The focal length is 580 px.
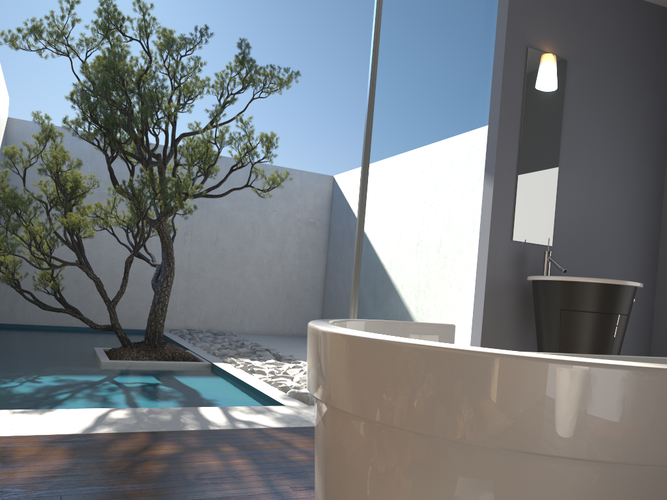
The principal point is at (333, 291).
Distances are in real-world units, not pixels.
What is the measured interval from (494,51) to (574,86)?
25.4 inches

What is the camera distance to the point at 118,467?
2330 millimetres

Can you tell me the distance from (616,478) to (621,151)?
4017 mm

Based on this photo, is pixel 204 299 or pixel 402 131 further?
pixel 204 299

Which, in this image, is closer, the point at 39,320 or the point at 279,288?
the point at 39,320

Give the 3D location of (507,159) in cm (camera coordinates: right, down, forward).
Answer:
(113, -86, 374)

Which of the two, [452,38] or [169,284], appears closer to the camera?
[452,38]

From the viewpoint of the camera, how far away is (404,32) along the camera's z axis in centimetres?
350

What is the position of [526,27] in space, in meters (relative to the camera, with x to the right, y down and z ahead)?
(1.26, -1.73, 3.77)

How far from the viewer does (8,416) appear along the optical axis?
2995mm

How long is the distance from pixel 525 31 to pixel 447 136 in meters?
0.90

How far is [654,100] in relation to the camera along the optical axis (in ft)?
14.2

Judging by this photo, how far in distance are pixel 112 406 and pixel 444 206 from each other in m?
2.45

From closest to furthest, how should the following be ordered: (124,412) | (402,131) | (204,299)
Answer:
(124,412) → (402,131) → (204,299)

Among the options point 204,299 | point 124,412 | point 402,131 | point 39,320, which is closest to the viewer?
point 124,412

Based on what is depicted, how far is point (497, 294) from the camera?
3737 mm

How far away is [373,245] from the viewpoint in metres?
3.45

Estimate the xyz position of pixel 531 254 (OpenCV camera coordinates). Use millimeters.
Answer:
(1322, -247, 3854)

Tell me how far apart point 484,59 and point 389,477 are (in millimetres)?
3502

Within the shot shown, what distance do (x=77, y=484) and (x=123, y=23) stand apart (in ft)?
13.8

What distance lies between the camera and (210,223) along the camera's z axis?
351 inches

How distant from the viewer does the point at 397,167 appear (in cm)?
351

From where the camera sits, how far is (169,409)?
136 inches
